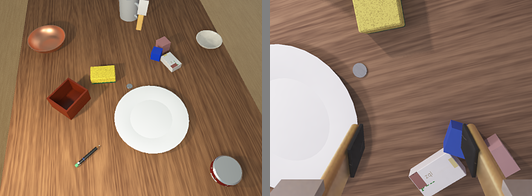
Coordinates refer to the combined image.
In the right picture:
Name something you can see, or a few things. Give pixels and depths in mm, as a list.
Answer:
- cube [454,139]: 315 mm
- block [501,155]: 302 mm
- plate [288,114]: 393 mm
- box [437,172]: 344 mm
- coin [359,69]: 357 mm

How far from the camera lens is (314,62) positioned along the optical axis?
354 mm

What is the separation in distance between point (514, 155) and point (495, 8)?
0.717ft

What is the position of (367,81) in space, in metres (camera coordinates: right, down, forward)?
(-0.053, -0.027, 0.361)

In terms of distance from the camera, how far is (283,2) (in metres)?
0.36

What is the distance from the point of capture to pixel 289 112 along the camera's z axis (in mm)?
393

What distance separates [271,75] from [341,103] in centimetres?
12.9

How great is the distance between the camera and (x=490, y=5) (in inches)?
12.07

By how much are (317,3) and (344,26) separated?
52 mm

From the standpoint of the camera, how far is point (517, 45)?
1.018ft

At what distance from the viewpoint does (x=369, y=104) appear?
0.37 metres

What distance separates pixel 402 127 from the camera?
36.6cm

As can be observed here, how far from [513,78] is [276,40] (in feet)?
1.21

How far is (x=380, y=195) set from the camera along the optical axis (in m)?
0.40

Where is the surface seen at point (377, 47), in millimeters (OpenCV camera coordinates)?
(-36, -77, 347)
